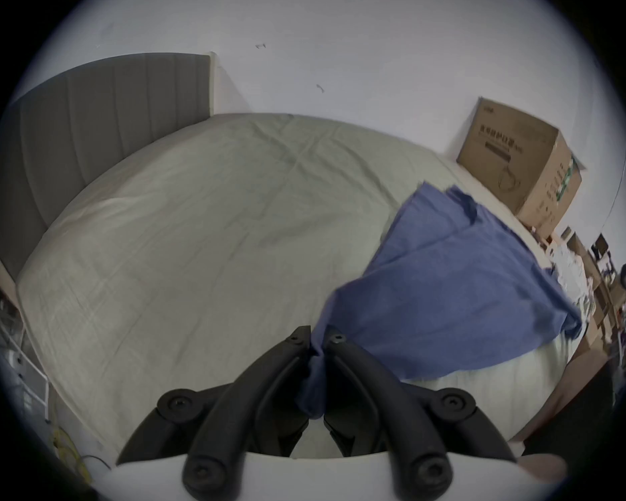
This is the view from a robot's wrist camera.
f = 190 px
How far is the surface at [346, 127] from me, looking through this camera?
I'd say 0.711 m.
For this photo, is the surface at [230, 260] or the surface at [221, 370] closer to the camera?
The surface at [221, 370] is nearer the lens.
Say which is nearer to the lens: the surface at [337, 172] or the surface at [223, 405].
The surface at [223, 405] sits closer.
Distance of the surface at [248, 331] from the lens?
Around 0.126 m.
